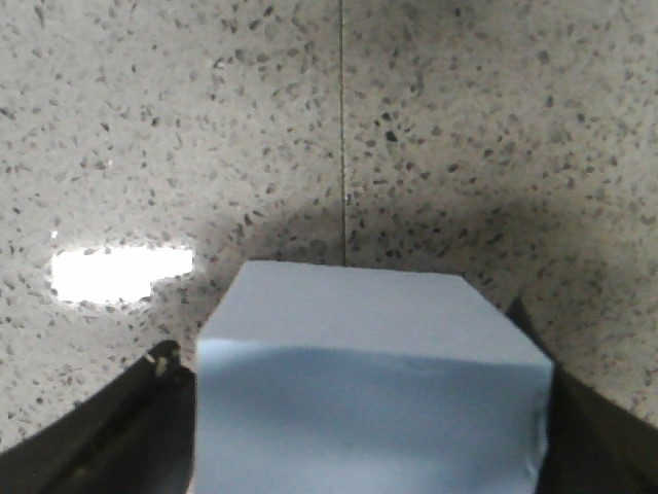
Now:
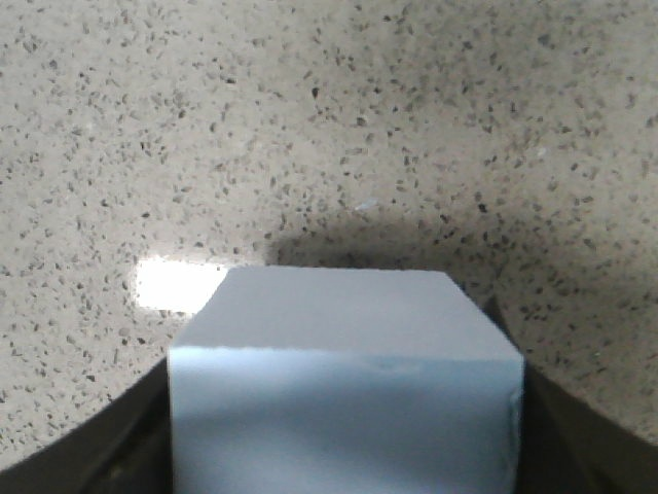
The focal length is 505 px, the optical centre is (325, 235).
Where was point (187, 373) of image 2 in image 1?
moved
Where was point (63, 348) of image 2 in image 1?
out of view
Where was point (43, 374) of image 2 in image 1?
out of view
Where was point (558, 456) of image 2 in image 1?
on the gripper
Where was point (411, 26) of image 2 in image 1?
out of view
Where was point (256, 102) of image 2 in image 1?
out of view
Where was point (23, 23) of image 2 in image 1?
out of view
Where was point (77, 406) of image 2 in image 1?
out of view
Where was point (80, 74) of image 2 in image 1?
out of view
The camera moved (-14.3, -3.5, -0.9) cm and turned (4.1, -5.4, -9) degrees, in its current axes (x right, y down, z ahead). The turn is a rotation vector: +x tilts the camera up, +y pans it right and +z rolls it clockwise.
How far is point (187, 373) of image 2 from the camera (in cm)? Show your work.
Same point in image 1: it moved, so can't triangulate
Estimated depth ≈ 8.1 cm
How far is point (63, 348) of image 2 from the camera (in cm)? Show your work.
Same point in image 1: out of view, so can't triangulate
Estimated depth ≈ 16.7 cm
